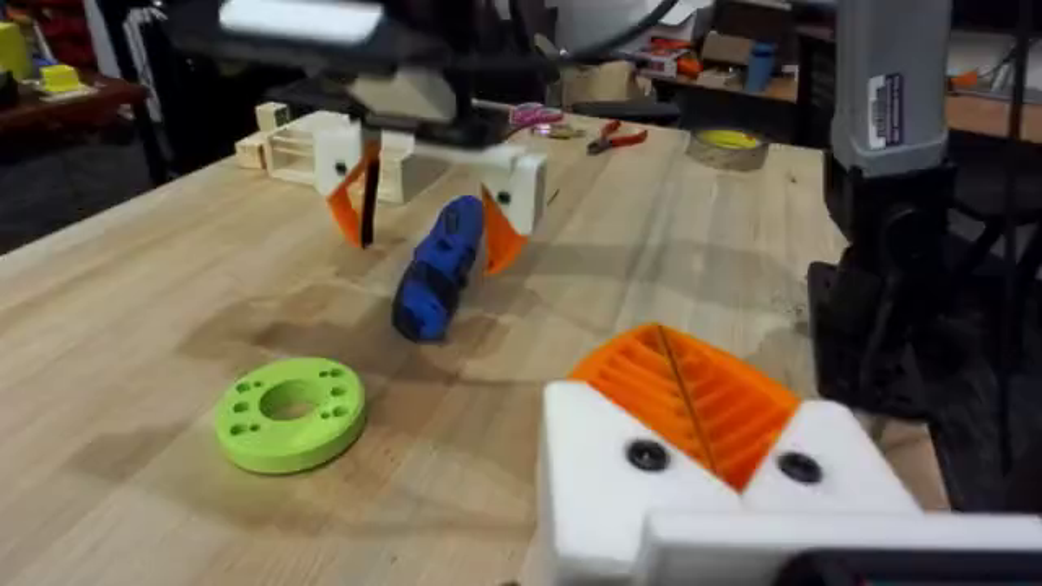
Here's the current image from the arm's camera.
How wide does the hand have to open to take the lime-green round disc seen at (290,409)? 8.6 centimeters
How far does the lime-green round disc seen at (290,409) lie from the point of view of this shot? 38.5 centimeters
